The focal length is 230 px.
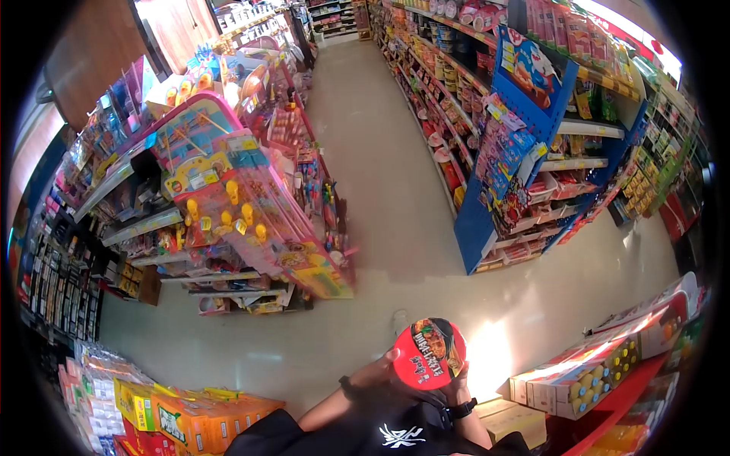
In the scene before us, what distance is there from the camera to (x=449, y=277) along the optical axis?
1560 millimetres

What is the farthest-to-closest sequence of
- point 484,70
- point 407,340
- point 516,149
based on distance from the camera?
point 484,70 > point 516,149 > point 407,340

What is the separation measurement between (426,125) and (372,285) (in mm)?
1566

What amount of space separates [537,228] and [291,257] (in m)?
1.402

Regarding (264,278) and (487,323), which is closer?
(264,278)

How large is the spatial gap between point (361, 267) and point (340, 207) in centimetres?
48.6

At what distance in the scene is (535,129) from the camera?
1.871 ft

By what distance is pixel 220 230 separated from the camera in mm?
597

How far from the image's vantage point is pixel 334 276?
120.4 centimetres

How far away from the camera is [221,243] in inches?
28.31

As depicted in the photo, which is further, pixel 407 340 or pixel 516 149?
pixel 516 149

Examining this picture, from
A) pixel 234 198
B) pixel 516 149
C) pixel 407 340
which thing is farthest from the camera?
pixel 516 149

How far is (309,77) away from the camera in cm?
323.7

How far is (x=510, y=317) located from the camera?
52.62 inches

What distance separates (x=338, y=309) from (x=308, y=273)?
1.999ft

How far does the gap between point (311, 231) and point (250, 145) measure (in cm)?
38.0

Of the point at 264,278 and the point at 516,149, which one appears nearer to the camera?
the point at 516,149

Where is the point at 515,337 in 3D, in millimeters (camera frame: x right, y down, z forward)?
(1055, 789, 1205)

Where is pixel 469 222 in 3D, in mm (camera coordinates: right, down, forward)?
(654, -3, 1333)

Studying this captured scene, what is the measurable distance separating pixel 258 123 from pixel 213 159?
507 mm

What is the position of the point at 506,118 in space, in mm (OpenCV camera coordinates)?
(529, -386, 674)

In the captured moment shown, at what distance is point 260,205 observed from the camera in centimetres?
62.9

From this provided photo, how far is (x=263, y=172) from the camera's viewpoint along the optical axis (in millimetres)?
513
